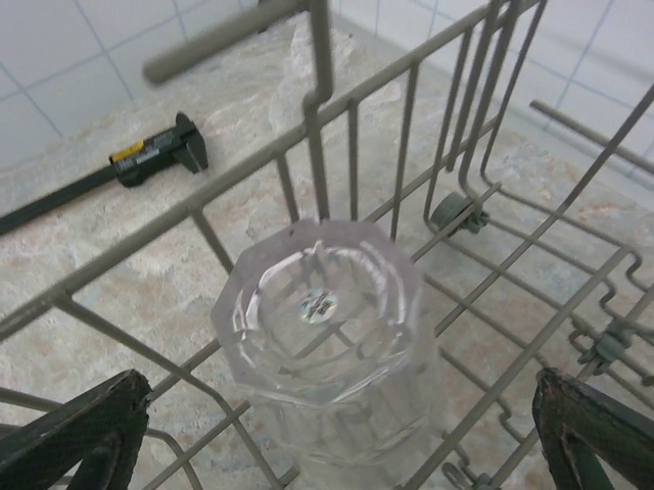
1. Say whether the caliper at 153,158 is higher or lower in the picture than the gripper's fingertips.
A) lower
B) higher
B) higher
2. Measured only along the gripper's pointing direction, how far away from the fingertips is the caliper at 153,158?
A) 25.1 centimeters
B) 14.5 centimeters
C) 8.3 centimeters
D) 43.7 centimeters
A) 25.1 centimeters
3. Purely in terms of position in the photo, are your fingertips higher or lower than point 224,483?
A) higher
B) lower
A) higher
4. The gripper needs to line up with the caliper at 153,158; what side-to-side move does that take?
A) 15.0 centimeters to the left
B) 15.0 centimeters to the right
A) 15.0 centimeters to the left
